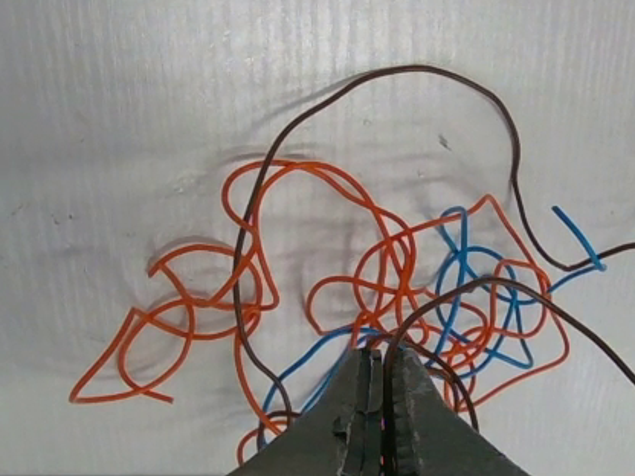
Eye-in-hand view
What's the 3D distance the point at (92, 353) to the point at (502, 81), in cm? 15.9 centimeters
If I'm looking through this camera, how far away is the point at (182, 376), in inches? 8.8 inches
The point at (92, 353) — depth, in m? 0.211 meters
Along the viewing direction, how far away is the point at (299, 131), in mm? 206 millimeters
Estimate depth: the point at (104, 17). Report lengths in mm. 179 millimeters
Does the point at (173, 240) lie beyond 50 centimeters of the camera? no
